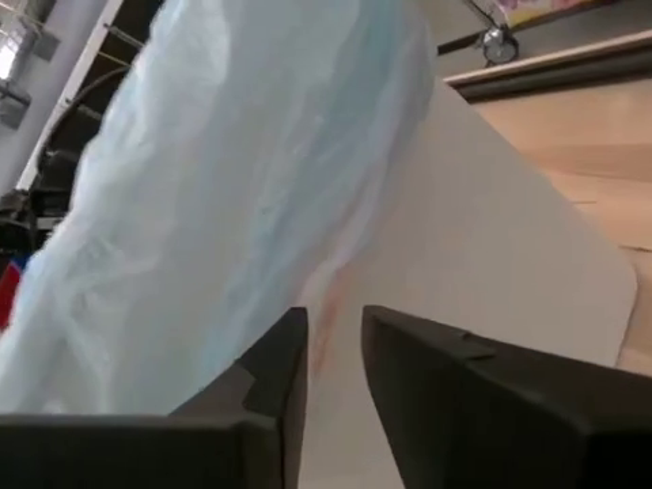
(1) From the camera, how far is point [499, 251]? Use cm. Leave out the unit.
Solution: 20.1
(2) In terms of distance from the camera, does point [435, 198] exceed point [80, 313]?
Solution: Yep.
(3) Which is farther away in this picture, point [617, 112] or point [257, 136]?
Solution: point [617, 112]
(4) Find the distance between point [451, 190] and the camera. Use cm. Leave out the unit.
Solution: 18.3
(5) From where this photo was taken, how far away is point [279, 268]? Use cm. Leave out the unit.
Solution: 12.2
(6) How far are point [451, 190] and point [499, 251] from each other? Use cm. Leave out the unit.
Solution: 4.0
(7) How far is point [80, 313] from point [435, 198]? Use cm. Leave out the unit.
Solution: 13.3
